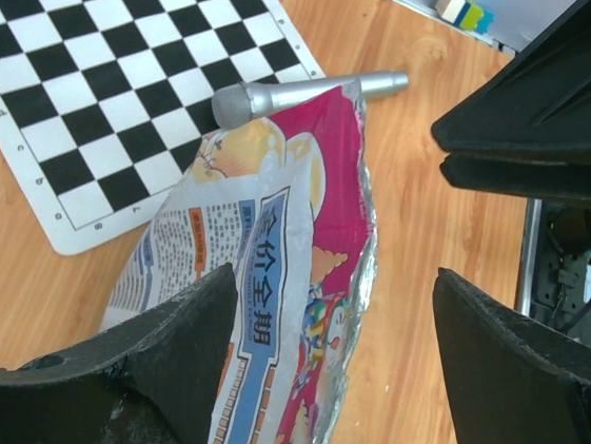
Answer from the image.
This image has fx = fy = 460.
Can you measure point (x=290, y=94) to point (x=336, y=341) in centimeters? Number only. 35.8
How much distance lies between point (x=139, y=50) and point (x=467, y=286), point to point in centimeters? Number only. 47.8
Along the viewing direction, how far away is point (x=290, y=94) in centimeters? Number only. 48.1
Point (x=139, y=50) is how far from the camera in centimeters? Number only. 50.0
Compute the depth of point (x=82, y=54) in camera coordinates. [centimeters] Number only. 48.4
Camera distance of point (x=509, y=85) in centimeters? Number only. 15.8
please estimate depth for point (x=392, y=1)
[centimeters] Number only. 60.4
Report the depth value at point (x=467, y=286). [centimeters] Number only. 12.1
